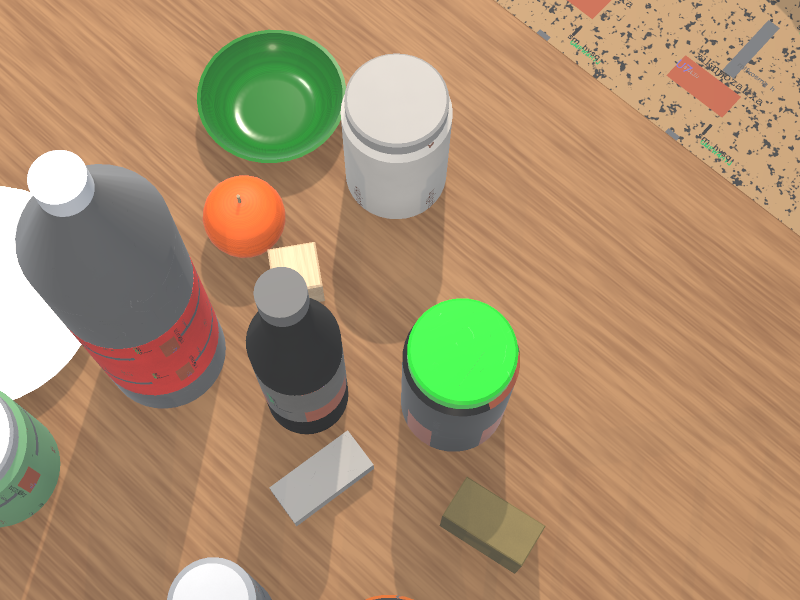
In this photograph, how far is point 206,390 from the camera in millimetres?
886

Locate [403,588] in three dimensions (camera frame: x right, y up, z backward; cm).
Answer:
(0.2, -20.2, -84.3)

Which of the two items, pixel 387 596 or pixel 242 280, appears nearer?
pixel 387 596

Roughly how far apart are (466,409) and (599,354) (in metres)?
0.177

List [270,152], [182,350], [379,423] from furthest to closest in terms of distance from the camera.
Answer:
[270,152] → [379,423] → [182,350]

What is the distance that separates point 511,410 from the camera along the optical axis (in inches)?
34.82

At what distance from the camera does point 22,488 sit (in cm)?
79.9

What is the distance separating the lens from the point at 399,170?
0.842 metres

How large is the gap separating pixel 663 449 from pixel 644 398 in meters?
0.040

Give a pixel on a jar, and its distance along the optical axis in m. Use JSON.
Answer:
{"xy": [458, 374], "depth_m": 0.751}

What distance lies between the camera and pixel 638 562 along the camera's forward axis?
0.850m

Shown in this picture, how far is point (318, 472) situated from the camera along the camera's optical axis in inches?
33.55

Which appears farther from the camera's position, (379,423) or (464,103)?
(464,103)

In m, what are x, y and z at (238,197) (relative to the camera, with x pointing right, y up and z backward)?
(-0.116, 0.074, -0.865)

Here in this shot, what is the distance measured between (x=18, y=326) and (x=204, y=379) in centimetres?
15.3

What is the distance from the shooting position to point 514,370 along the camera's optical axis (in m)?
0.754

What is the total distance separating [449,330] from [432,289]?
157 mm

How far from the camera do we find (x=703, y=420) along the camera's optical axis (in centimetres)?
88.3
